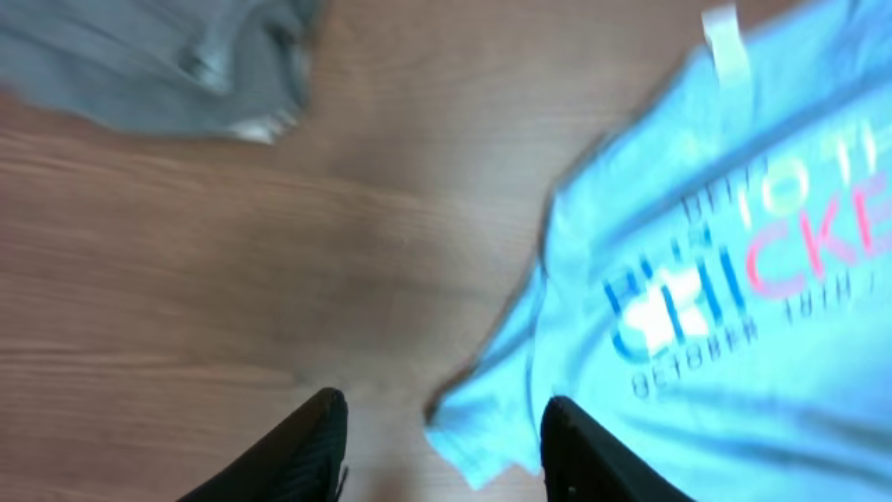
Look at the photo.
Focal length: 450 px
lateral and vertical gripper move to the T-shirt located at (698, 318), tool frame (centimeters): right 21.3 and down 14.6
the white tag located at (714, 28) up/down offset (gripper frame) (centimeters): up 7.5
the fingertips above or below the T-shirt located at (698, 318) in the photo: below
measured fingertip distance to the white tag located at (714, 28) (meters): 0.395
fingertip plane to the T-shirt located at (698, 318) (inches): 9.8
